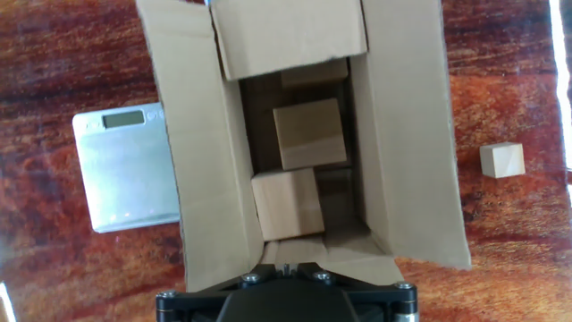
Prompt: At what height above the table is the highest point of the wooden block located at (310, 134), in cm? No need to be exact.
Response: 6 cm.

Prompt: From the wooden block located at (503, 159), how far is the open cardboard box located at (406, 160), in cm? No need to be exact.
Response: 18 cm.

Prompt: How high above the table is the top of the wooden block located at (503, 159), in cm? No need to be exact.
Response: 3 cm.

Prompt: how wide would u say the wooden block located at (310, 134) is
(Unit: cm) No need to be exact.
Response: 6 cm.

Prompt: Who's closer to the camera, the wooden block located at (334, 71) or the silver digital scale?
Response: The wooden block.

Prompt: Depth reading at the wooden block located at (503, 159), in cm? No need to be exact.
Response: 40 cm.

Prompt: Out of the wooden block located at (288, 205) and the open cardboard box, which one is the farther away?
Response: The wooden block.

